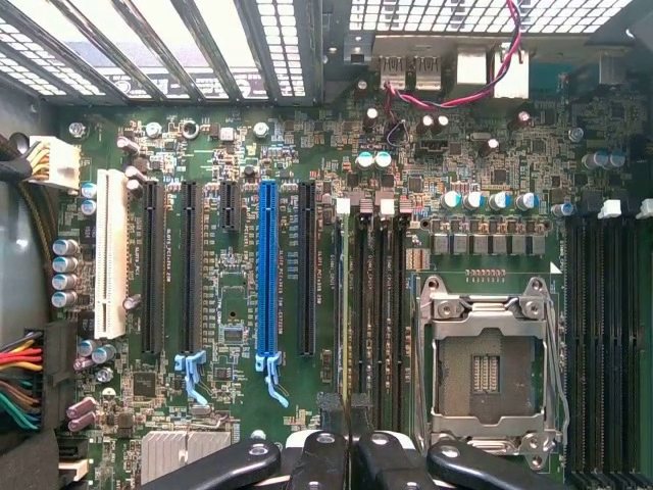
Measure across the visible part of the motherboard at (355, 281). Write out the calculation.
Actual size: about 30.7 cm
Edges: (74, 288), (636, 275)
Size in pixels = sqrt((636 - 74)^2 + (288 - 275)^2) = 562 px
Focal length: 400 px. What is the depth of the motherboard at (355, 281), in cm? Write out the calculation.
Distance = focal length * actual size / size in pixels = 400 * 30.7 / 562 = 21.9 cm
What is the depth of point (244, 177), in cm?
22.0
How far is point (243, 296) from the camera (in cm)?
21.8
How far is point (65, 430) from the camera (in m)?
0.214
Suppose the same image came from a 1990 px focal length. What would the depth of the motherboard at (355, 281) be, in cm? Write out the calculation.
Distance = focal length * actual size / size in pixels = 1990 * 30.7 / 562 = 108.7 cm
